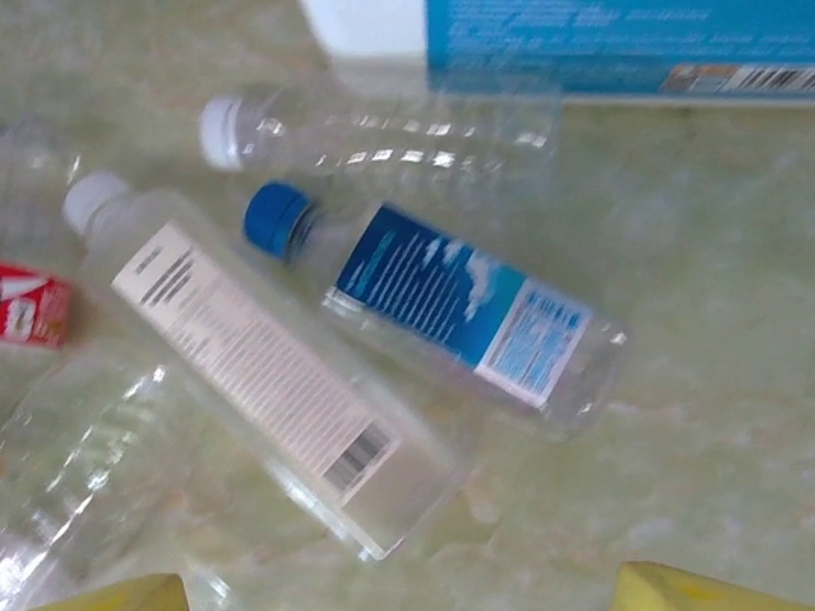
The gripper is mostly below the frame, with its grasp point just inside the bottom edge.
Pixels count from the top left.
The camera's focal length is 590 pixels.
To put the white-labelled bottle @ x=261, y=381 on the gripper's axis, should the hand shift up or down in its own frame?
down
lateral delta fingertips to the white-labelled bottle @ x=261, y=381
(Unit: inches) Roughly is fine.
left: 2
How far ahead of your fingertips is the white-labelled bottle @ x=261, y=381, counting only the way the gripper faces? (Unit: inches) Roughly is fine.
5
